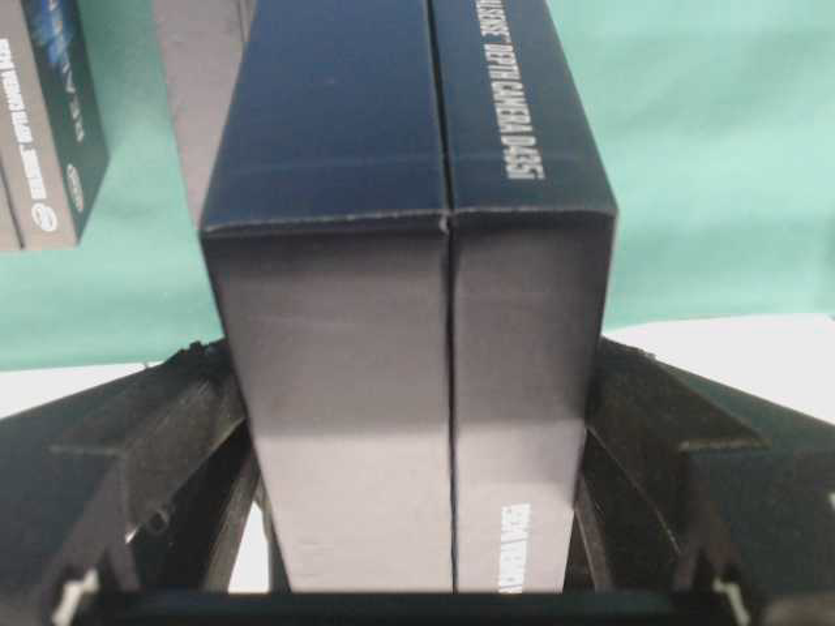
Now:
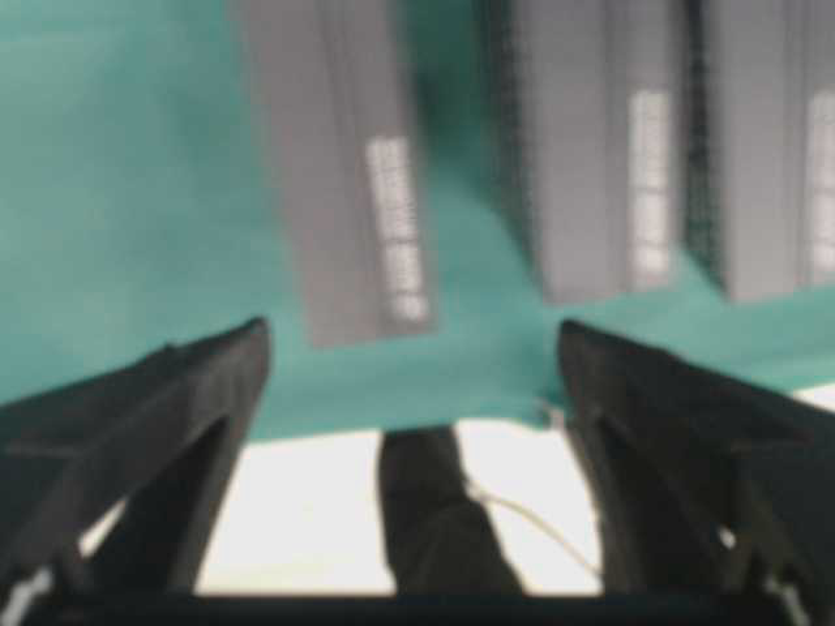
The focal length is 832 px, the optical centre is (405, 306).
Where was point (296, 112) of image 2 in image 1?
out of view
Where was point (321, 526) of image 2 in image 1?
hidden
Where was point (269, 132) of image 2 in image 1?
out of view
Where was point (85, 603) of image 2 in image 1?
on the gripper
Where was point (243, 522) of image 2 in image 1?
hidden
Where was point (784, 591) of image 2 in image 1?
on the gripper
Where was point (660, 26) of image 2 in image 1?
out of view
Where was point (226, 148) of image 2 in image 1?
out of view
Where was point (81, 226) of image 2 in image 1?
out of view
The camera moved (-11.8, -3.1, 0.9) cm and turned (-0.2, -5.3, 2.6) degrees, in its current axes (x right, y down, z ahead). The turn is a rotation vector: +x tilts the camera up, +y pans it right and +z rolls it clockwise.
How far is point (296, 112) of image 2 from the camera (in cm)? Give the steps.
In image 1: out of view, so can't triangulate
Estimated depth: about 28.3 cm
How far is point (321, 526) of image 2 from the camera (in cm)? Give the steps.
In image 1: hidden, so can't triangulate
Estimated depth: about 140.4 cm
